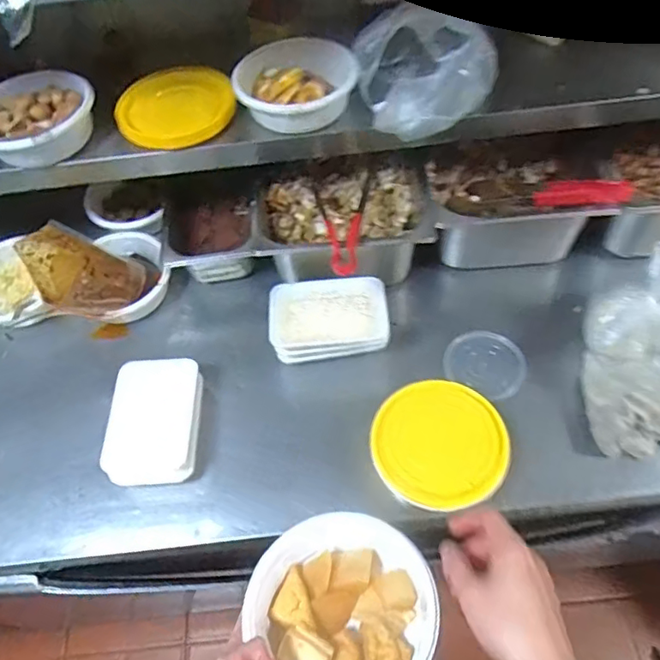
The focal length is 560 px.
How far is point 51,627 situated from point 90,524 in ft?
2.589

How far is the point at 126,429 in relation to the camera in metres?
0.751

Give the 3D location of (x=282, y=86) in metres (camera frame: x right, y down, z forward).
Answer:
(-0.067, -0.342, 0.783)

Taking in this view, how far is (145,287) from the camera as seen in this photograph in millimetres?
910

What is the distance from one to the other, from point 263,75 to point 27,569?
0.772 m

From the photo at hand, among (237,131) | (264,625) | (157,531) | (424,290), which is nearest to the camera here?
(264,625)

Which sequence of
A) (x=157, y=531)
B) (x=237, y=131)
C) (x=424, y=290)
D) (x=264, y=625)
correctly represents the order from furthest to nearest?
(x=424, y=290) > (x=237, y=131) > (x=157, y=531) > (x=264, y=625)

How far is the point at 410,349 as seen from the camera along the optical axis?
884 mm

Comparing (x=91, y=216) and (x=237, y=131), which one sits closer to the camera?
(x=237, y=131)

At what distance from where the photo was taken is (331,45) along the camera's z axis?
32.99 inches

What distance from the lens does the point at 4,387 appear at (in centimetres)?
91.3

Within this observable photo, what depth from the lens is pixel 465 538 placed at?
1.630ft

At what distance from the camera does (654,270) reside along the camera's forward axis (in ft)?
2.358

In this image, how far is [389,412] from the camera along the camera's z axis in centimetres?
73.1

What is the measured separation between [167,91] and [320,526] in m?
0.660

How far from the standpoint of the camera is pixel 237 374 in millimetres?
872

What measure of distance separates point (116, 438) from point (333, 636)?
15.55 inches

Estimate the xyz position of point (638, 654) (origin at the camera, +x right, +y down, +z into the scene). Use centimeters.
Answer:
(71.4, 75.1, 129.2)

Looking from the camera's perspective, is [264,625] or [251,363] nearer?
[264,625]

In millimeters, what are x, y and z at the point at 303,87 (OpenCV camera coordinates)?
(-39, -347, 796)

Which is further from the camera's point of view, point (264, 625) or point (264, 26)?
point (264, 26)

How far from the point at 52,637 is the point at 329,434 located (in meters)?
0.999

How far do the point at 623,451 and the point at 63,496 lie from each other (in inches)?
30.16
